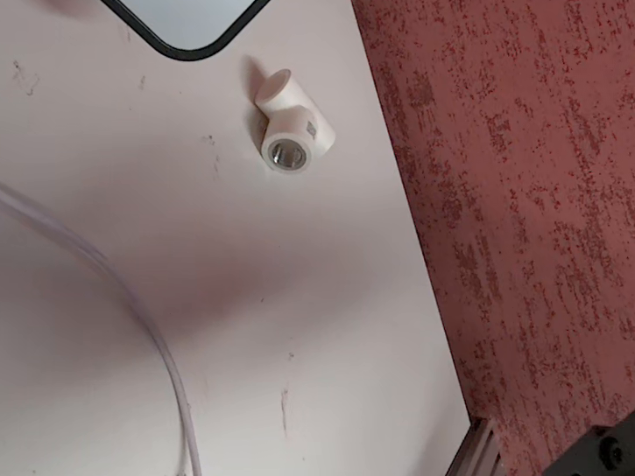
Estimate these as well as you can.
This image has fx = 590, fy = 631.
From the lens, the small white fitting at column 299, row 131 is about 43 cm away.
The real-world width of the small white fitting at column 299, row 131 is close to 6 cm.
